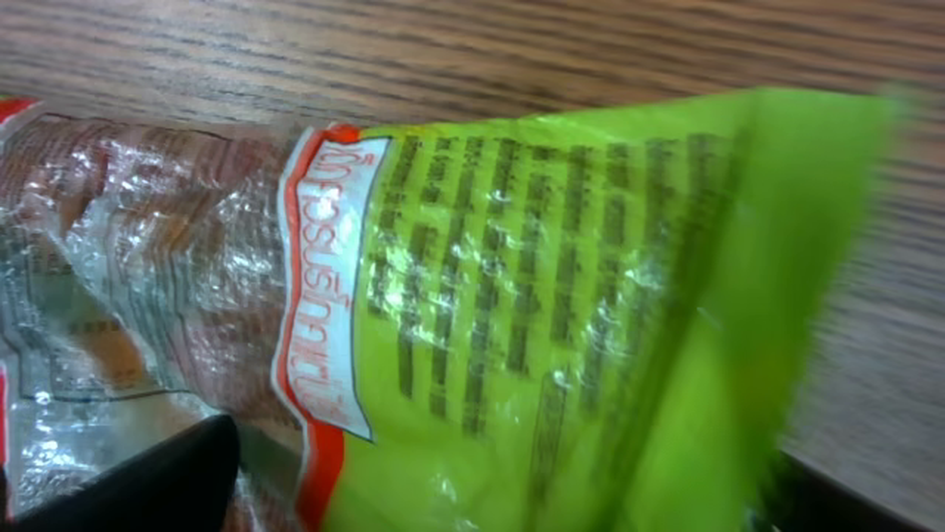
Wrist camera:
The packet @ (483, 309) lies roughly 3.1 cm from the fingertips.
